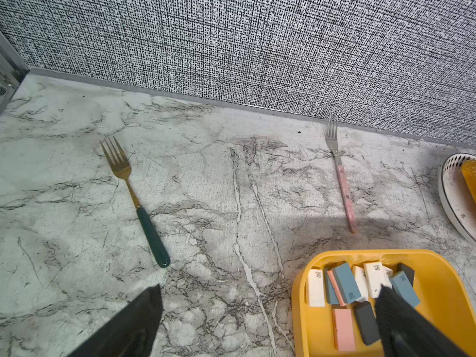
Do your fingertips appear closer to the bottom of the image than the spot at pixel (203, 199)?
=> Yes.
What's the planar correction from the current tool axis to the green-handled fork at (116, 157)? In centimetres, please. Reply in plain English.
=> To line the gripper up with the green-handled fork at (116, 157) in its own frame, it should move 21.4 cm to the left and 3.8 cm down.
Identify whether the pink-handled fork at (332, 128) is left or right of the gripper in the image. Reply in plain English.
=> To bring the tool in line with the pink-handled fork at (332, 128), nudge it right.
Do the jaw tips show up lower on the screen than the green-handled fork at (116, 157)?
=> Yes.
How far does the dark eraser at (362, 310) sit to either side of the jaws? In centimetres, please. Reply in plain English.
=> To line the gripper up with the dark eraser at (362, 310), it needs to move 3.8 cm to the right.
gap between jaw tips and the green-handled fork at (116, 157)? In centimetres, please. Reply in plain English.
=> The green-handled fork at (116, 157) is located 31.7 cm from the end effector's fingertips.
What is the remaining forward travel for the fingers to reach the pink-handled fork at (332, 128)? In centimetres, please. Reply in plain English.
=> The fingertips would draw level with the pink-handled fork at (332, 128) after a forward move of 37.0 cm.
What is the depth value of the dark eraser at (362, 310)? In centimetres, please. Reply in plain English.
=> From where the picture was taken, the dark eraser at (362, 310) is about 8.5 cm away.
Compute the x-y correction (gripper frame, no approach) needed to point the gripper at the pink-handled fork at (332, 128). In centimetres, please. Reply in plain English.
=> To center the pink-handled fork at (332, 128) on the tool axis, the gripper moves 13.9 cm to the right and 3.9 cm down.
